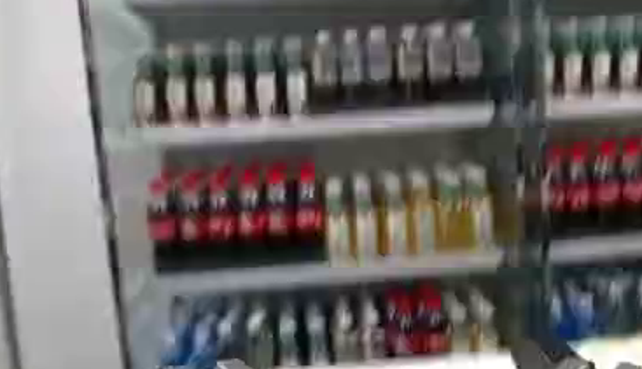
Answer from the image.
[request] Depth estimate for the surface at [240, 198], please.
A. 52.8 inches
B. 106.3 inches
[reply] A. 52.8 inches
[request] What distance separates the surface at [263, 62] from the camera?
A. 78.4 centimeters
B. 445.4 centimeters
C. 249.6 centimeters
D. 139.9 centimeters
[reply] D. 139.9 centimeters
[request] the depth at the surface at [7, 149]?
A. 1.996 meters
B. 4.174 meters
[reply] A. 1.996 meters
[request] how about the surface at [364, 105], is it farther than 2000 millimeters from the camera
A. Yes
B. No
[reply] B. No
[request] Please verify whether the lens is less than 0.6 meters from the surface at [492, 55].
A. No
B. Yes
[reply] A. No
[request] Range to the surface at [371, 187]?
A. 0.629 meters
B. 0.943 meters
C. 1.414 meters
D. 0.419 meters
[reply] C. 1.414 meters
